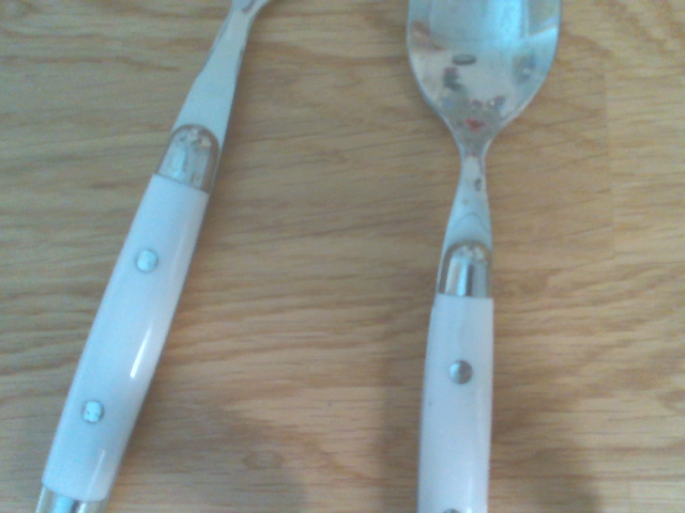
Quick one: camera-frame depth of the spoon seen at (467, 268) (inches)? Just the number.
5.6
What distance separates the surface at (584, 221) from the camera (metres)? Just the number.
0.156
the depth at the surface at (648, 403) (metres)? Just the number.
0.154
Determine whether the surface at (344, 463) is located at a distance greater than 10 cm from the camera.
yep
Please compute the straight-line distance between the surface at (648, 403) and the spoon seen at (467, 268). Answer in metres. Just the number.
0.056
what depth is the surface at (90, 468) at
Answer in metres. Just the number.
0.139
